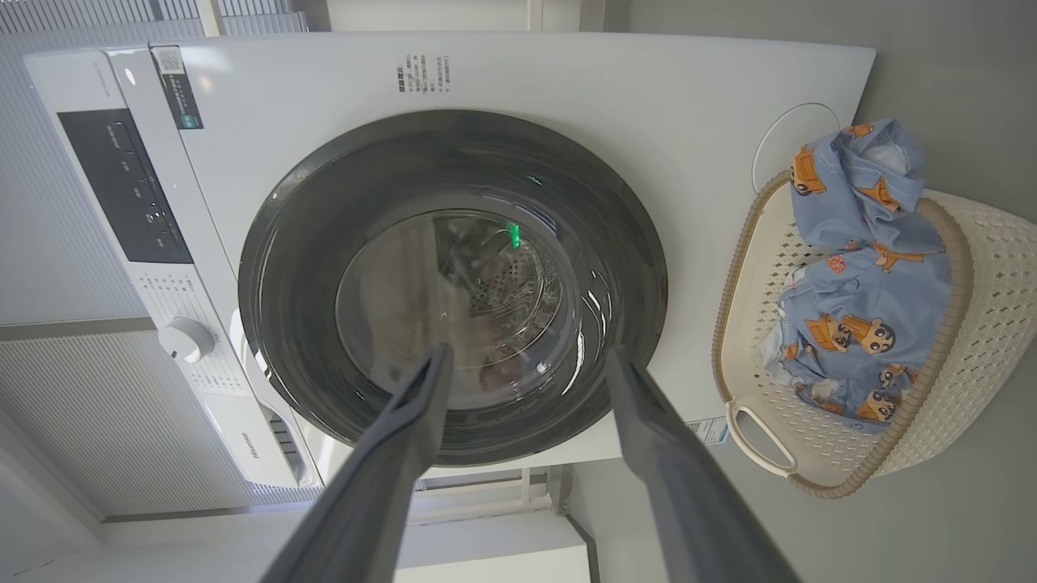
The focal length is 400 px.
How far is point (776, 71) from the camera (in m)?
0.382
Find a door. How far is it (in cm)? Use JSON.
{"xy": [454, 284], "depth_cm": 49.5}
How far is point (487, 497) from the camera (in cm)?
201.4
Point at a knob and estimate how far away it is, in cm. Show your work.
Position in the image: (187, 338)
Opposite edges: (172, 320), (200, 359)
Span in pixels = √((200 - 172)² + (359 - 320)²) = 48 px
Actual span ≈ 5.1 cm
Distance = focal length · actual span / span in pixels = 400 · 5.1 / 48 = 42.5 cm
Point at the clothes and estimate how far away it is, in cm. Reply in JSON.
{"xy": [867, 308], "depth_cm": 35.8}
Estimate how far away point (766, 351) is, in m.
0.478
